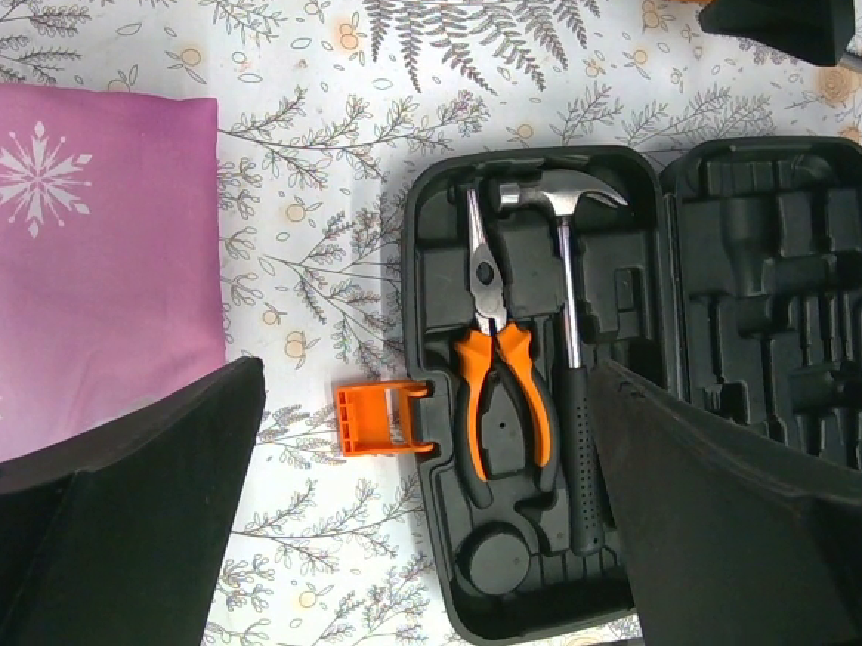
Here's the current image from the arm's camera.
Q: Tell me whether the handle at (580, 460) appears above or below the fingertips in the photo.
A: below
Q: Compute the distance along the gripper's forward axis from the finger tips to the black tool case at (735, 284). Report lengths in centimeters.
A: 14.4
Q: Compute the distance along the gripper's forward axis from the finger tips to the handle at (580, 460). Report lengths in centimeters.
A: 5.1
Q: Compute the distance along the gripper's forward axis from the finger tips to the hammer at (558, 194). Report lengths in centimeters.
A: 15.3
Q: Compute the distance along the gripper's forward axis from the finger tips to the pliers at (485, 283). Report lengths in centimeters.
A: 11.4
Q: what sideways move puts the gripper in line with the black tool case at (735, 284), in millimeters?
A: right 182
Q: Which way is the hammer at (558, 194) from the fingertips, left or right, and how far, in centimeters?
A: right 6.7
